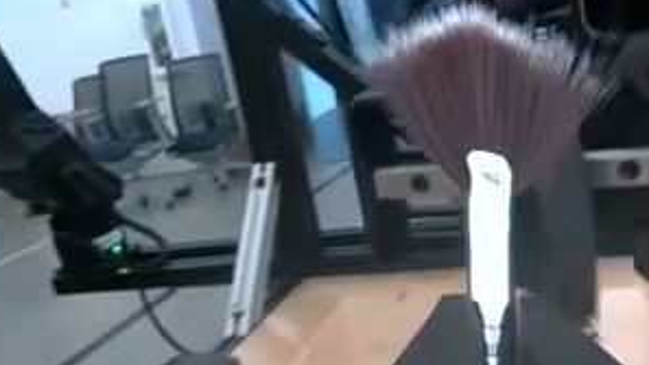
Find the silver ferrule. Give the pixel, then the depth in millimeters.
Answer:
(488, 304), 99 millimeters

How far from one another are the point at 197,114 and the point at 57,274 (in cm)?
397.7

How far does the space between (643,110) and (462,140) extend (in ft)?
0.31

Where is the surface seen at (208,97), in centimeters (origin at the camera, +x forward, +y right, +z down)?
(463.8, -70.9, -53.3)

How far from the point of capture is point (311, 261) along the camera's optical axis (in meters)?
0.62

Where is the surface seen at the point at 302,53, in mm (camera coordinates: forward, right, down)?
(576, -15, -102)

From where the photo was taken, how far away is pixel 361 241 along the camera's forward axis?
627mm

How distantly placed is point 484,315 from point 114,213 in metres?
0.68

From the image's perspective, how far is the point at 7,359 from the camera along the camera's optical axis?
2.85 metres

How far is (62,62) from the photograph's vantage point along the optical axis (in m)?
4.57

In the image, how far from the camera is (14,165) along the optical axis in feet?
2.29

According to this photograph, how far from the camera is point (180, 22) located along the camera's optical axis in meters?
4.61

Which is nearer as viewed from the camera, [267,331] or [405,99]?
[405,99]

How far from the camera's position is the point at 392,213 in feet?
0.73

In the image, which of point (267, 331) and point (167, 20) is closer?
point (267, 331)

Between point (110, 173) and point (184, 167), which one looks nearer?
point (110, 173)

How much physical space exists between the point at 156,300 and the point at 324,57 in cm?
27.0

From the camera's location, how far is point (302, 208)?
61.5 centimetres
